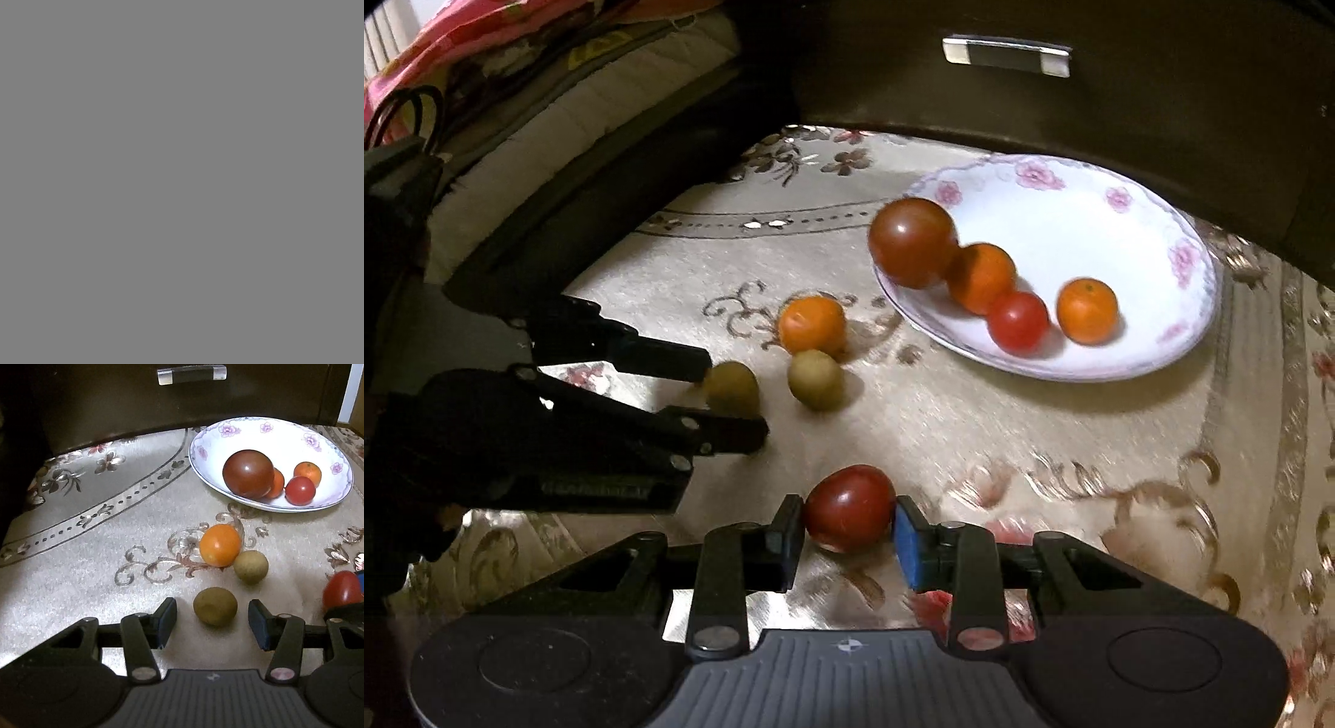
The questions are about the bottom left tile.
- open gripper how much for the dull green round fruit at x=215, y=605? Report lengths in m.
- 0.029 metres
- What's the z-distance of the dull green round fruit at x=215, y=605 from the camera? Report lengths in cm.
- 14.6 centimetres
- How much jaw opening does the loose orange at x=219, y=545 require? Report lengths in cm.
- 2.9 centimetres
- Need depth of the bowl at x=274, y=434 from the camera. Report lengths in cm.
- 28.3 centimetres
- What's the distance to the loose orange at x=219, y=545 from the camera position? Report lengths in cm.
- 17.0 centimetres
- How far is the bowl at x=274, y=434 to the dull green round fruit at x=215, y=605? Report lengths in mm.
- 247 millimetres
